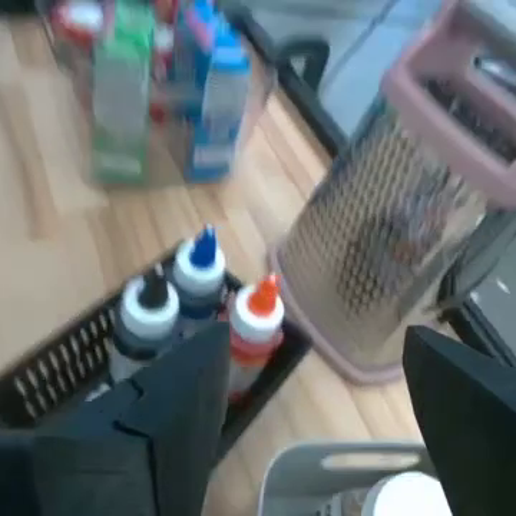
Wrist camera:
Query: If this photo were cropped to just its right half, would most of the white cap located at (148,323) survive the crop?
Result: no
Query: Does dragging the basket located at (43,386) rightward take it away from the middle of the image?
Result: no
